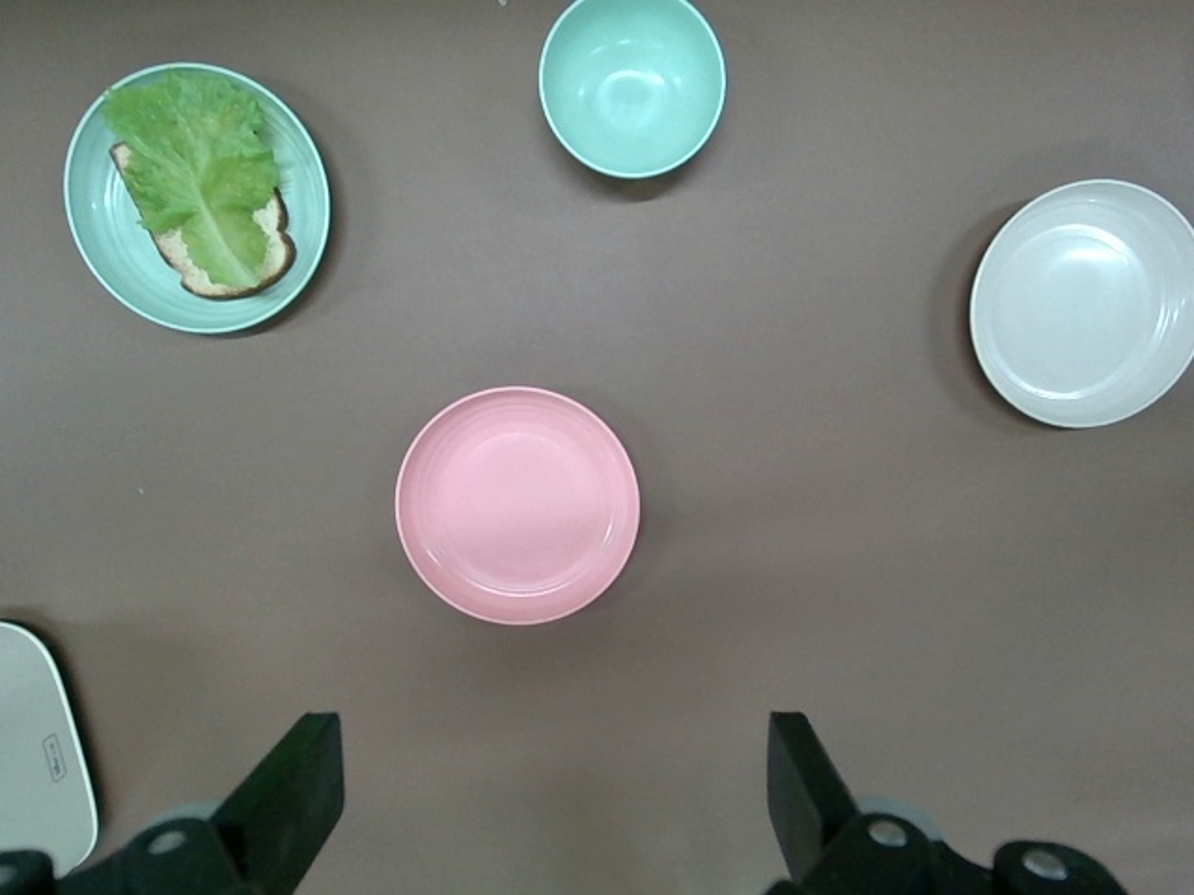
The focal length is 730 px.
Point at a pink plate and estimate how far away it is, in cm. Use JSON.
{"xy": [515, 502], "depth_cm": 60.9}
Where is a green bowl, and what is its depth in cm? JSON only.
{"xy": [631, 69], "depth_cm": 55.3}
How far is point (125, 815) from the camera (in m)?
0.65
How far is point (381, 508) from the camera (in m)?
0.61
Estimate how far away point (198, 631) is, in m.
0.62
